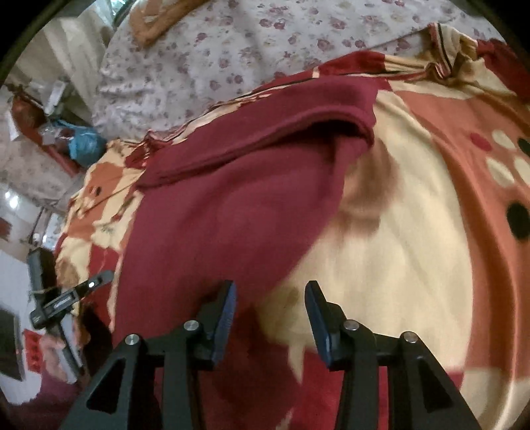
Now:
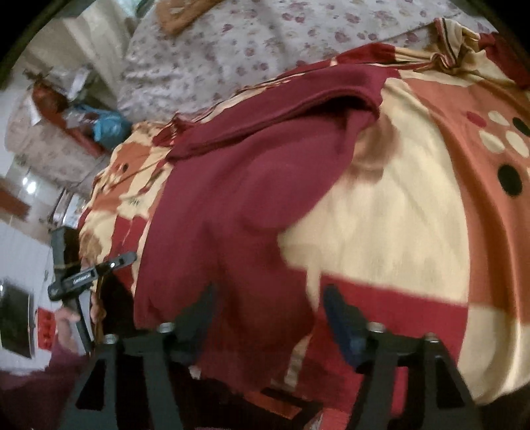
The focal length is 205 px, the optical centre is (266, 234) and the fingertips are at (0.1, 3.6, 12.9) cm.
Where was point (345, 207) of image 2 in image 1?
[333, 272]
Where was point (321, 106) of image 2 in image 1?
[305, 131]
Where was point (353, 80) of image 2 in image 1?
[342, 97]
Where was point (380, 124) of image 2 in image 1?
[374, 154]
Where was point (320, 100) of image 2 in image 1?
[304, 123]
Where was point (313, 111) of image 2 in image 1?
[295, 137]
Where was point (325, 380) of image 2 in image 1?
out of view
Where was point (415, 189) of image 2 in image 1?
[418, 245]
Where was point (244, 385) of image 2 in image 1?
out of view
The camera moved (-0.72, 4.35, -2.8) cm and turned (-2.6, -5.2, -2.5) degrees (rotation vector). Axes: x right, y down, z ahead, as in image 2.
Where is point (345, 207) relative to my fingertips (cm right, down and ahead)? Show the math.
In image 1: (333, 272)
Lens distortion: small
With the camera's turn undone = (333, 272) rotated by (2.6, 5.2, 2.5) degrees = (352, 267)
Parallax in y = 267 - 207 = 60 px
Pixels from centre = 267 - 234 = 33 px
Depth = (focal length * move down - pixels from centre * move ahead) / parallax = (205 * 4.35 - 33 * (-2.8)) / 60 = (891.75 - (-92.4)) / 60 = 984.15 / 60 = 16.4 cm
Right of the camera ≈ 6.7 cm
Down from the camera ≈ -2.3 cm
Offset = (right, down, depth) - fingertips = (6.7, -2.3, 16.4) - (0.1, 3.6, 12.9) = (6.6, -5.9, 3.5) cm
Between the fingers? no
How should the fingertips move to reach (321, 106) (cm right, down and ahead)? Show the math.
In image 1: (305, 131)
Lens distortion: too large to triangulate
Depth by eye ≈ 20.7 cm
Right of the camera ≈ 6.6 cm
Down from the camera ≈ -15.6 cm
Offset = (right, down, depth) - fingertips = (6.6, -15.6, 20.7) - (0.1, 3.6, 12.9) = (6.5, -19.2, 7.8) cm
Between the fingers? no
